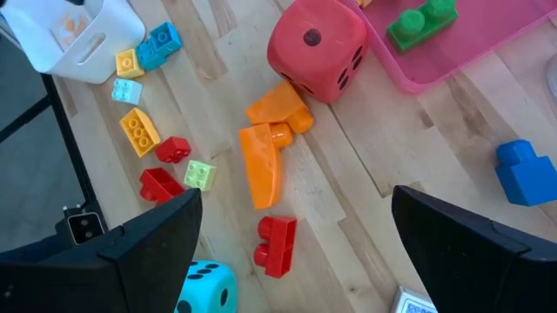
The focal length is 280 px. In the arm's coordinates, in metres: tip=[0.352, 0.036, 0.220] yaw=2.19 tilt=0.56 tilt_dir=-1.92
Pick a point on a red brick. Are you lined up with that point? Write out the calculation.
Red brick: at (278, 246)
Going straight down, the gripper lands at: (354, 189)
Error right in the image ≈ -0.079 m
Error up in the image ≈ -0.063 m
Image right, in the arm's axes = (cos(yaw), sin(yaw)) = (cos(2.19), sin(2.19)) = (-0.580, 0.814)
Image up, in the arm's axes = (-sin(yaw), cos(yaw)) = (-0.814, -0.580)
Move = error right × image right + error up × image up = -0.079 × (-0.580, 0.814) + (-0.063) × (-0.814, -0.580) = (0.097, -0.028) m
New position = tip + move = (0.352, 0.036) + (0.097, -0.028) = (0.449, 0.008) m
Length of the move = √(0.097² + (-0.028)²) = 0.101 m
Lined up (within 0.02 m)? 0.101 ≥ 0.02, so no
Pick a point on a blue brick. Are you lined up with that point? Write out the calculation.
Blue brick: at (522, 174)
Going straight down, the gripper lands at: (354, 189)
Error right in the image ≈ 0.150 m
Error up in the image ≈ 0.014 m
Image right, in the arm's axes = (cos(yaw), sin(yaw)) = (cos(2.19), sin(2.19)) = (-0.580, 0.814)
Image up, in the arm's axes = (-sin(yaw), cos(yaw)) = (-0.814, -0.580)
Move = error right × image right + error up × image up = 0.150 × (-0.580, 0.814) + 0.014 × (-0.814, -0.580) = (-0.098, 0.114) m
New position = tip + move = (0.352, 0.036) + (-0.098, 0.114) = (0.254, 0.150) m
Length of the move = √((-0.098)² + 0.114²) = 0.150 m
Lined up (within 0.02 m)? 0.150 ≥ 0.02, so no
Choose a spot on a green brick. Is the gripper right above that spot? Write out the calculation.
Green brick: at (421, 21)
Going straight down, the gripper lands at: (354, 189)
Error right in the image ≈ 0.072 m
Error up in the image ≈ 0.167 m
Image right, in the arm's axes = (cos(yaw), sin(yaw)) = (cos(2.19), sin(2.19)) = (-0.580, 0.814)
Image up, in the arm's axes = (-sin(yaw), cos(yaw)) = (-0.814, -0.580)
Move = error right × image right + error up × image up = 0.072 × (-0.580, 0.814) + 0.167 × (-0.814, -0.580) = (-0.178, -0.038) m
New position = tip + move = (0.352, 0.036) + (-0.178, -0.038) = (0.174, -0.002) m
Length of the move = √((-0.178)² + (-0.038)²) = 0.182 m
Lined up (within 0.02 m)? 0.182 ≥ 0.02, so no
